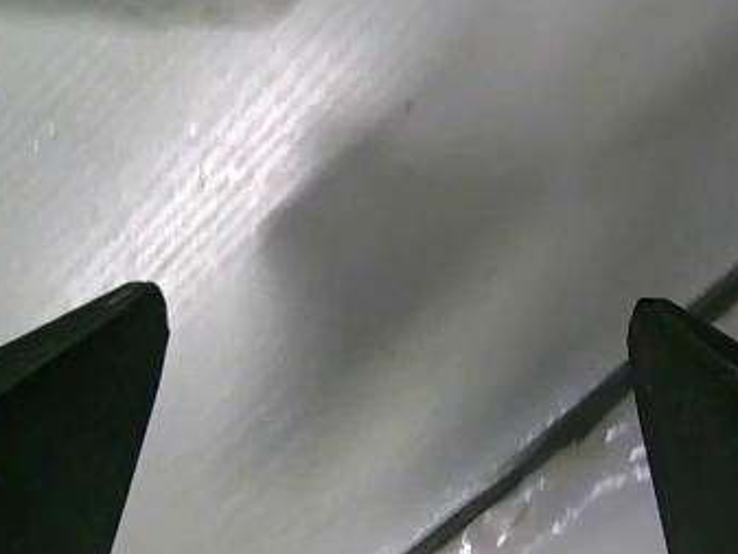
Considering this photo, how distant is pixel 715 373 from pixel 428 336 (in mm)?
85

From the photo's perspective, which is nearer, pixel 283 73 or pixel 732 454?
pixel 732 454

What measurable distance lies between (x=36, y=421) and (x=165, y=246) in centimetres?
8.5

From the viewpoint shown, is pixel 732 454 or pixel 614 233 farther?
pixel 614 233

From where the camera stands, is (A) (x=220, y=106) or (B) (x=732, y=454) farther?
(A) (x=220, y=106)

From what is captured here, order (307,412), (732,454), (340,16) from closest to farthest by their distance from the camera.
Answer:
(732,454) < (340,16) < (307,412)

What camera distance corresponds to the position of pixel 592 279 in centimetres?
17.6

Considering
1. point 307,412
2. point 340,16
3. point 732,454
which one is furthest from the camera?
point 307,412

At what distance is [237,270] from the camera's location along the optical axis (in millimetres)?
187

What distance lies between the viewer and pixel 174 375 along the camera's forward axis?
19.5 centimetres

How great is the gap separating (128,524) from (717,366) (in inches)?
5.78

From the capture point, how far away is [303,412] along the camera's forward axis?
0.19m

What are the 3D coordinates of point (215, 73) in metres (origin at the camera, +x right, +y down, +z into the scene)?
(-0.032, -0.042, 0.178)

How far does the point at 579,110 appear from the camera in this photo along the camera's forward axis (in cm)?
16.9

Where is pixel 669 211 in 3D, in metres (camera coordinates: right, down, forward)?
(0.061, -0.013, 0.170)

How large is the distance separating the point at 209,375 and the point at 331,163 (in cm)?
5.5

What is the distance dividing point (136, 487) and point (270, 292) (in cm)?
5.7

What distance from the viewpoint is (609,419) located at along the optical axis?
0.18 meters

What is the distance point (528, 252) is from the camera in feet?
0.58

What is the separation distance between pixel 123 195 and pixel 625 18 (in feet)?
0.36

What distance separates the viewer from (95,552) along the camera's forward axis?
0.13 meters

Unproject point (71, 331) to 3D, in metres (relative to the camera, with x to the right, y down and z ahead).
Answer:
(-0.041, 0.007, 0.121)

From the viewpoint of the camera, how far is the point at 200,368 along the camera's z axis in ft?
0.64
